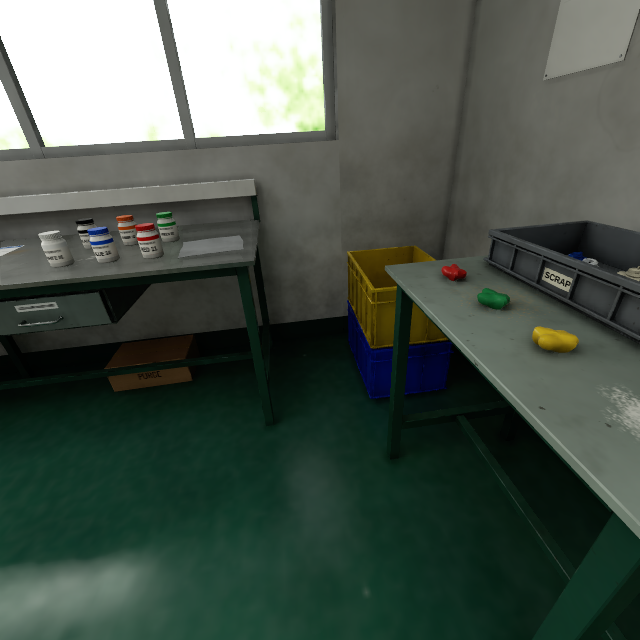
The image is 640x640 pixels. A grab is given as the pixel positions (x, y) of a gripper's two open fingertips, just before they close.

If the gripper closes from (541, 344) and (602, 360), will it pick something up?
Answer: No

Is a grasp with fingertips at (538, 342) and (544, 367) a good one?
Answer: No

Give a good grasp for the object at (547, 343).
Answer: [[525, 340], [582, 351]]

